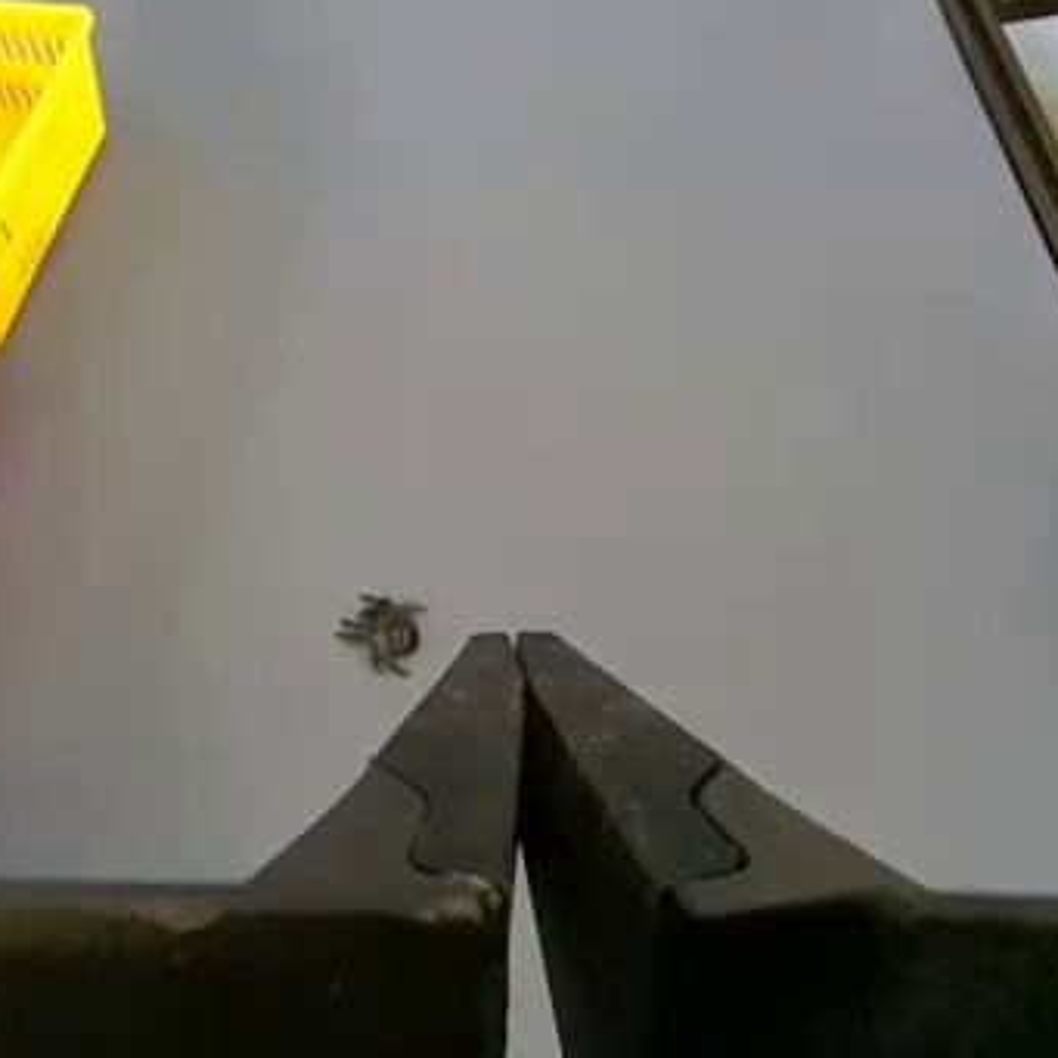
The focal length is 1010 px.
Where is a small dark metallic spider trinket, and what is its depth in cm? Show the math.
Position in the image: (383, 634)
Edge pixels: (343, 626), (419, 642)
Apparent size = √((419 − 343)² + (642 − 626)²) = 78 px
Actual size ≈ 2.7 cm
Distance from the camera = focal length × actual size ÷ apparent size = 1010 × 2.7 ÷ 78 = 35.0 cm
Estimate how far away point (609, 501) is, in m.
0.356
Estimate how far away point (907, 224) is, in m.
0.389
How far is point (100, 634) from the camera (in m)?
0.358
